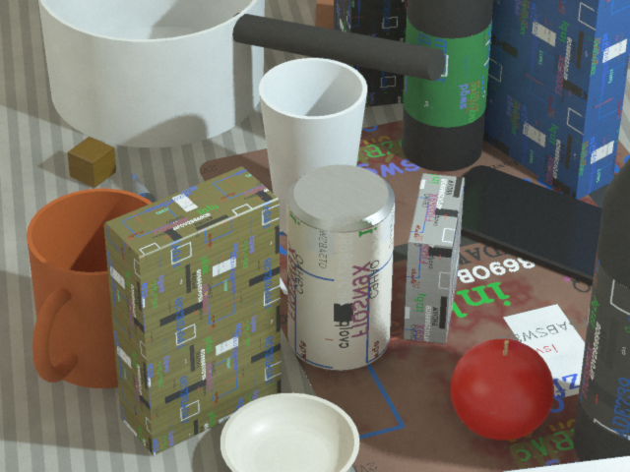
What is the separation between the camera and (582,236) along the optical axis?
127.3 centimetres

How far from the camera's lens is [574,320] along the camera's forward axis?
1.217 meters

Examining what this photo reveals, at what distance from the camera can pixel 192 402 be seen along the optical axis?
43.85 inches

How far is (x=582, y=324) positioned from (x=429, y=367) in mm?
111

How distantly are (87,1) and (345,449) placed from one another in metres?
0.504

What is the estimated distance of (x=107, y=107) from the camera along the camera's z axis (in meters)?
1.350

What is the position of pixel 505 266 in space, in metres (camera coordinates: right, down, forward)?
(0.130, 0.021, 1.260)

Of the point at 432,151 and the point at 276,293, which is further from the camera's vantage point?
the point at 432,151

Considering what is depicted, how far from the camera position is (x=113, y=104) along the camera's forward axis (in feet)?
4.417

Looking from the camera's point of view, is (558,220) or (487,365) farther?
(558,220)

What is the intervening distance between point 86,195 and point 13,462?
177 millimetres

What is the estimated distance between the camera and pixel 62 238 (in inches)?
46.55

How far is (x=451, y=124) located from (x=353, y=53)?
96 millimetres

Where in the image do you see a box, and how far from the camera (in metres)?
(195, 307), 1.070 metres

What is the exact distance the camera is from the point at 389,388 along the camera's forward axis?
3.823 ft

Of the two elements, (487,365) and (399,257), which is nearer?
(487,365)

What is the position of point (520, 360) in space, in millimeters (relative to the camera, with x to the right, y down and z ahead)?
(123, 75, 1103)

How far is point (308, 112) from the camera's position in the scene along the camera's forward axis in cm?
127.9
